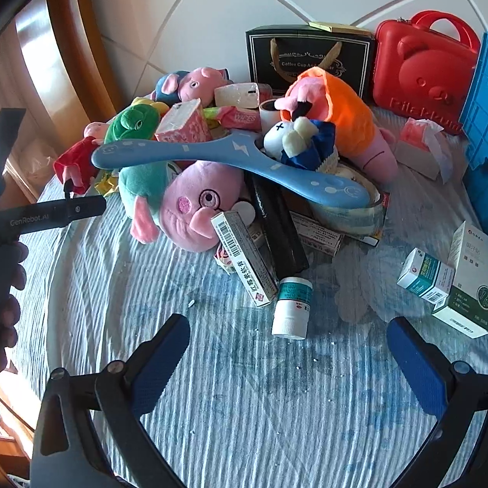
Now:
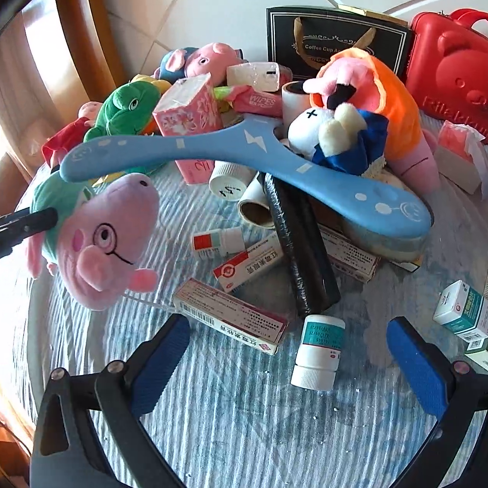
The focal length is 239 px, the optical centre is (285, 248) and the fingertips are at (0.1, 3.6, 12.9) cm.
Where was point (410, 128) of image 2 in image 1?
[363, 128]
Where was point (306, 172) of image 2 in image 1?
[276, 169]
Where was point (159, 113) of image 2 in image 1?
[160, 134]
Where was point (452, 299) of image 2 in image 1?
[409, 263]
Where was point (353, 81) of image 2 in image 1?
[309, 98]
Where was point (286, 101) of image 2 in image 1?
[263, 117]
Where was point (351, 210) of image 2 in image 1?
[308, 193]
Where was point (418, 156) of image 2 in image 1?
[375, 151]
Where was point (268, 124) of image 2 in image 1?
[251, 137]
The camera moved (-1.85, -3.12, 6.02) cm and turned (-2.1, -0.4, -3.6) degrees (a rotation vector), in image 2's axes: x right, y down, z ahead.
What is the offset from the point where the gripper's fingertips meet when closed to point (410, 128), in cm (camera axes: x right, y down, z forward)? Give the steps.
In image 1: (363, 128)
Lens distortion: too large to triangulate
Estimated depth ≈ 19.2 cm
Right of the camera ≈ 12.5 cm
Down from the camera ≈ -12.0 cm
Offset = (right, down, depth) - fingertips = (12.5, -12.0, 19.2) - (0.1, 3.6, 12.9) = (12.4, -15.6, 6.3) cm
Is that point where the fingertips would close? no
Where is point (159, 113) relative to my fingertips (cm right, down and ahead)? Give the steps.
In image 1: (160, 134)
Lens distortion: too large to triangulate
Estimated depth ≈ 18.5 cm
Right of the camera ≈ -12.5 cm
Down from the camera ≈ -13.4 cm
Offset = (right, down, depth) - fingertips = (-12.5, -13.4, 18.5) - (0.1, 3.6, 12.9) = (-12.6, -17.0, 5.6) cm
Is that point where the fingertips would close? no
